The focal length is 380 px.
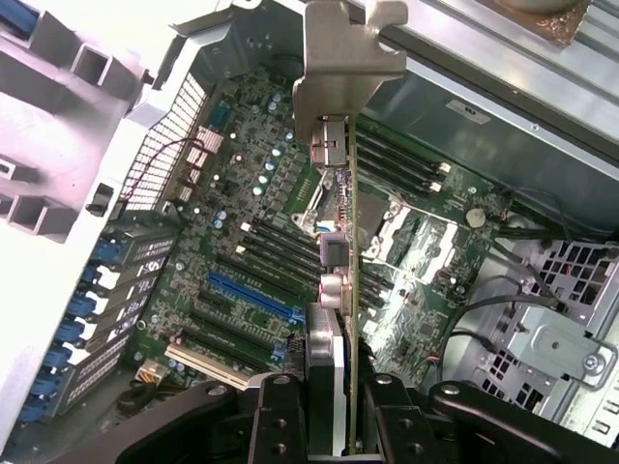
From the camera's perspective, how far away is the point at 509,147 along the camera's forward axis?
273 mm

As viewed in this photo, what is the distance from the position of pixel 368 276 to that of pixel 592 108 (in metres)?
0.299

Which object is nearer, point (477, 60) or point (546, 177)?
point (546, 177)

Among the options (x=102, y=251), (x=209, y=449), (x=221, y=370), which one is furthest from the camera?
(x=221, y=370)

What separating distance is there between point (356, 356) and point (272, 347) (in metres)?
0.273

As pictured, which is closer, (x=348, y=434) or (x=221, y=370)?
(x=348, y=434)

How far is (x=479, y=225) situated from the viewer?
0.376m

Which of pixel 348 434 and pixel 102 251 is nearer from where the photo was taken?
pixel 348 434

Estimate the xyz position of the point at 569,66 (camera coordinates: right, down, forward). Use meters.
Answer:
(0.274, -0.179, 0.396)

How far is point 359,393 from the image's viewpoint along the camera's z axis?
0.376ft

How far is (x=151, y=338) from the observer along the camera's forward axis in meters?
0.379

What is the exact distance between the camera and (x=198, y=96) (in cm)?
31.1

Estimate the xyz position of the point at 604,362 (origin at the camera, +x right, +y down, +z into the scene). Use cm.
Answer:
(24.2, 10.3, 30.8)

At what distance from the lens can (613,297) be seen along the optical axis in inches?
12.14

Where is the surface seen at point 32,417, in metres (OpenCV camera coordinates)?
(-0.190, 0.124, 0.259)

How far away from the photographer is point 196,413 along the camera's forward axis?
0.090 metres

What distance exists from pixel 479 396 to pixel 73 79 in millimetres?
438

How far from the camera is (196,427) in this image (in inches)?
3.56

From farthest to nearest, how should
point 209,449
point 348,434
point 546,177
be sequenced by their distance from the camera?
point 546,177 > point 348,434 > point 209,449

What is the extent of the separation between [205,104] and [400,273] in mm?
241

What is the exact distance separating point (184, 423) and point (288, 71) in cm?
32.3

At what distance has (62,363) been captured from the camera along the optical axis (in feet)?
0.864

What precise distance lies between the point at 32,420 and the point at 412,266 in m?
0.331
